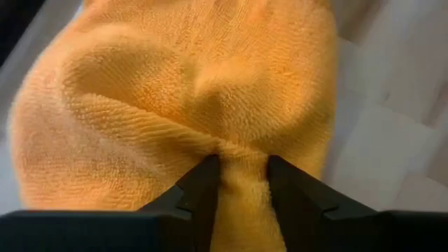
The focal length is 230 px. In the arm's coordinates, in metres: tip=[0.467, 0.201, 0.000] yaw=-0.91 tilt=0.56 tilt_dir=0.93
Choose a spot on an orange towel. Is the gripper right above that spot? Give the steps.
Orange towel: pixel (241, 183)
Spot straight below the gripper: (246, 167)
Gap right in the image ≈ -0.001 m
Gap up in the image ≈ -0.007 m
Image right, in the arm's axes = (cos(yaw), sin(yaw)) = (cos(-0.91), sin(-0.91)) = (0.614, -0.790)
Image up, in the arm's axes = (-sin(yaw), cos(yaw)) = (0.790, 0.614)
Move = gap right × image right + gap up × image up = -0.001 × (0.614, -0.790) + (-0.007) × (0.790, 0.614) = (-0.006, -0.004) m
New position = tip + move = (0.467, 0.201) + (-0.006, -0.004) = (0.461, 0.197) m
Distance to move = √((-0.006)² + (-0.004)²) = 0.007 m
Lined up (within 0.02 m)? 0.007 < 0.02, so yes
